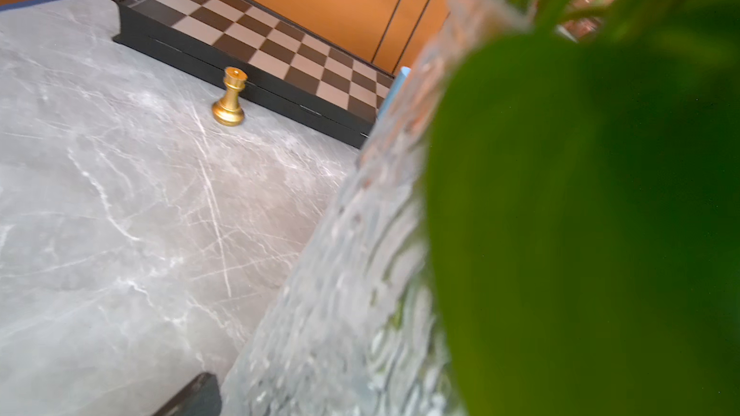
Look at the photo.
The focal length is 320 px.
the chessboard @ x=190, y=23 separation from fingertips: 36 cm
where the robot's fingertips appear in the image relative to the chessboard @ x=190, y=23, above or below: below
